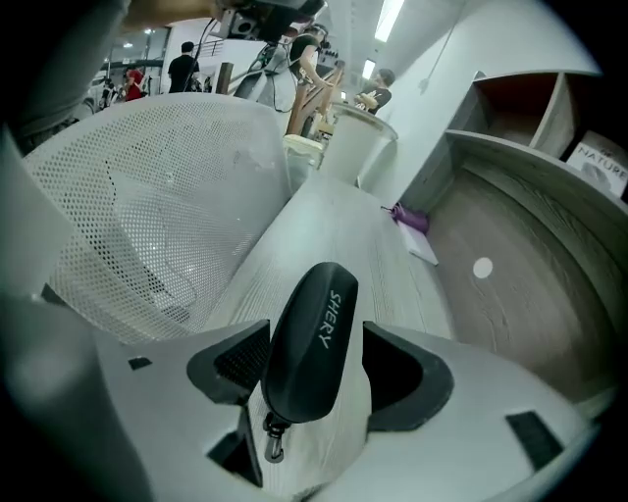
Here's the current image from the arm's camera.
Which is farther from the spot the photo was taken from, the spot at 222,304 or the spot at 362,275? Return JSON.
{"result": "spot at 362,275"}
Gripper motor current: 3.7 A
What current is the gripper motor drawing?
3.7 A
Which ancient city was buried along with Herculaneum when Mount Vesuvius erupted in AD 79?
Pompeii
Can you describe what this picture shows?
A fisheye view from a gripper shows a dark case between its jaws above a pale wood-grain surface, with a white mesh basket, a grey shelf unit and several people in the background.
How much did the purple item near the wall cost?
I can't tell its price from the photo.
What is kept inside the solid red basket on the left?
The basket on the left is white and perforated, not solid red.
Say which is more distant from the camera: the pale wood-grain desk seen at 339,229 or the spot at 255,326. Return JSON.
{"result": "pale wood-grain desk seen at 339,229"}
